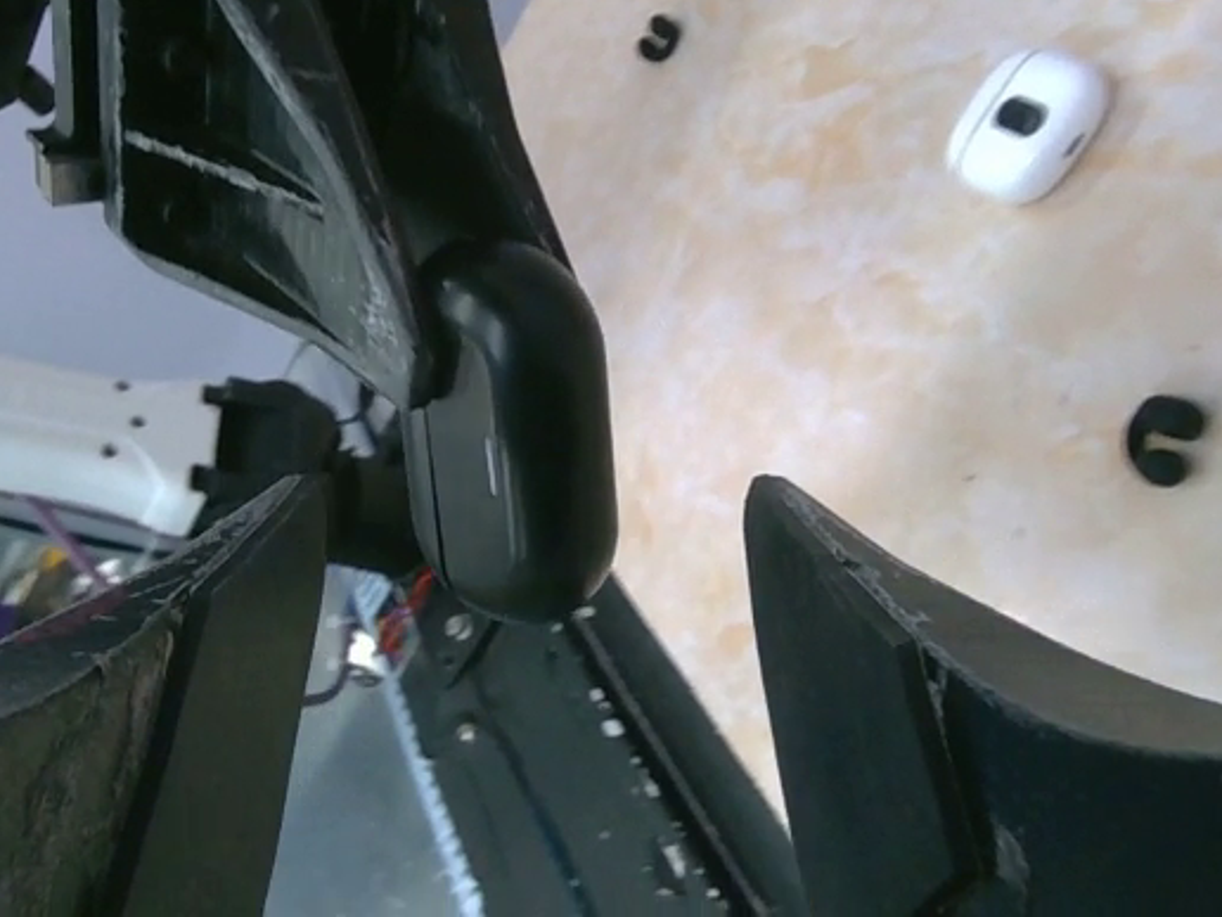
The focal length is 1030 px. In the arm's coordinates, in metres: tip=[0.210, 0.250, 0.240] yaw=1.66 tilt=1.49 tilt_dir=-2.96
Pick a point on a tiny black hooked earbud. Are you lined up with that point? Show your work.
Tiny black hooked earbud: pixel (1166, 418)
Going straight down, the gripper lands at: (1179, 730)
Offset right in the image ≈ 0.027 m
Offset up in the image ≈ 0.080 m
Image right, in the arm's axes = (cos(yaw), sin(yaw)) = (cos(1.66), sin(1.66)) = (-0.089, 0.996)
Image up, in the arm's axes = (-sin(yaw), cos(yaw)) = (-0.996, -0.089)
Move = offset right × image right + offset up × image up = 0.027 × (-0.089, 0.996) + 0.080 × (-0.996, -0.089) = (-0.082, 0.020) m
New position = tip + move = (0.210, 0.250) + (-0.082, 0.020) = (0.128, 0.270) m
Length of the move = √((-0.082)² + 0.020²) = 0.084 m
Lined up (within 0.02 m)? 0.084 ≥ 0.02, so no
